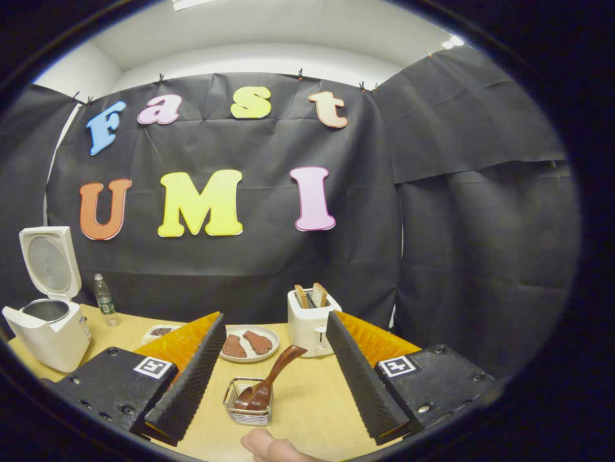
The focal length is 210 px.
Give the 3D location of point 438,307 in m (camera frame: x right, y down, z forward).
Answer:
(0.561, 0.345, 0.660)

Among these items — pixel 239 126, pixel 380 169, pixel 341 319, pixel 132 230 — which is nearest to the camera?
pixel 341 319

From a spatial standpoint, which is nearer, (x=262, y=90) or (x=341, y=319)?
(x=341, y=319)

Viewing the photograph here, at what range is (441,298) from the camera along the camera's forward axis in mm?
660

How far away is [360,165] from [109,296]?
121.5cm

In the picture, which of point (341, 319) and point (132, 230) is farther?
point (132, 230)

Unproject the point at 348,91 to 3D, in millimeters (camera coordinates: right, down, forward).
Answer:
(297, -946, 942)

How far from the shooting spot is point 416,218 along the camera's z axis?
822mm

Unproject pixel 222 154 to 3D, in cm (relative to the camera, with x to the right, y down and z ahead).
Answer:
(-34.8, -37.5, 75.9)

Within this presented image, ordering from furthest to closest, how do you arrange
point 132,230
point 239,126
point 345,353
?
point 239,126, point 132,230, point 345,353

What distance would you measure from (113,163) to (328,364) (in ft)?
3.900

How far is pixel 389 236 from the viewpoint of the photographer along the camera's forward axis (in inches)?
35.21

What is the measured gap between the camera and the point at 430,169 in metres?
0.719

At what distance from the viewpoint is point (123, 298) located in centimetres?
55.1

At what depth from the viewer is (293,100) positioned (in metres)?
0.864

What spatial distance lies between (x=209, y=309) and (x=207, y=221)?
1.333 feet

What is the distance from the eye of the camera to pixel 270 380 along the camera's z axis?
25.0cm

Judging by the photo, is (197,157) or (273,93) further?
(273,93)

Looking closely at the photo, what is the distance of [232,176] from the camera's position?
2.510 feet

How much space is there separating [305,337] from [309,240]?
443mm

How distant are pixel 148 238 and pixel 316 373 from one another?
80.1 centimetres

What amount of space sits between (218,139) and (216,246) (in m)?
0.530

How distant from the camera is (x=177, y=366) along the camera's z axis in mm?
62
